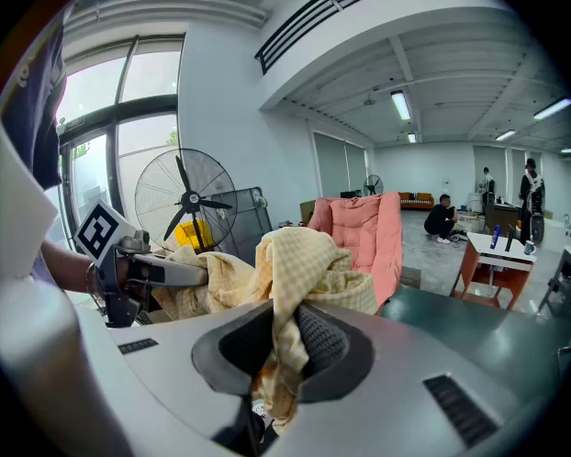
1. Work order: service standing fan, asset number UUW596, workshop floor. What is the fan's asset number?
The fan's asset number is UUW596.
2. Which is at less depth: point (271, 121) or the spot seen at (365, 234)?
spot seen at (365, 234)
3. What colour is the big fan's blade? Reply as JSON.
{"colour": "black"}
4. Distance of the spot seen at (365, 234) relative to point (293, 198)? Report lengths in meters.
1.69
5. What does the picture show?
A wide-angle view of a bright, high-ceilinged workspace with a checked cloth in front of the camera, a pink padded chair, a large fan and people in the background.
